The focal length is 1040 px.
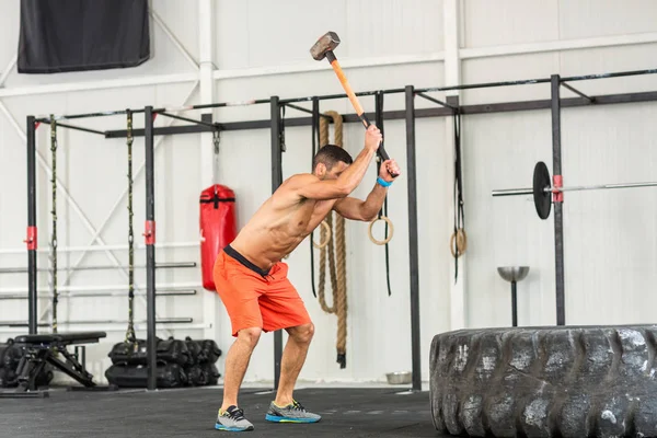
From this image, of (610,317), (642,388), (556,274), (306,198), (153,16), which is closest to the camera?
(642,388)

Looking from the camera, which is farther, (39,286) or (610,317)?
(39,286)

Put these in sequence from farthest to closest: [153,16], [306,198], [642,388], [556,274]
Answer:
[153,16] → [556,274] → [306,198] → [642,388]

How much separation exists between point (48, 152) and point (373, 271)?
11.2ft

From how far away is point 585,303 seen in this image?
8336mm

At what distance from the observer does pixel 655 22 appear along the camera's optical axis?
8.23 metres

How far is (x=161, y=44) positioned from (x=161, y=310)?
97.8 inches

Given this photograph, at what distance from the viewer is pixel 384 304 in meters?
8.89

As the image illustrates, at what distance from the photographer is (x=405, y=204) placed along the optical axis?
29.1ft

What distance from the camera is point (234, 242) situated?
16.8 ft

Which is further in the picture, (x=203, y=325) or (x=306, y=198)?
(x=203, y=325)

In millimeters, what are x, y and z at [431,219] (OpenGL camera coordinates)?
(879, -5, -8797)

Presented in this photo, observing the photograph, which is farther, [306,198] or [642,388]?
[306,198]

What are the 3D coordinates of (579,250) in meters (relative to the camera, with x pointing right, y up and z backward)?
(2.03, -0.25, -8.38)

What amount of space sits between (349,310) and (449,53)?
7.72 feet

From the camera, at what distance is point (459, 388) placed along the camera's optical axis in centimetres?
396

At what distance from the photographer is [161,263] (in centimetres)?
957

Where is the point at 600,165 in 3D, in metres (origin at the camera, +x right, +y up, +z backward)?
(2.19, 0.43, -8.32)

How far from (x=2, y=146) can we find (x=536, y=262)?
5255 mm

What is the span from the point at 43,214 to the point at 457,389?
6821 mm

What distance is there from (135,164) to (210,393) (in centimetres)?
282

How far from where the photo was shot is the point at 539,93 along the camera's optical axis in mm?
8516

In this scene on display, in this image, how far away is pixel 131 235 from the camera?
28.7ft
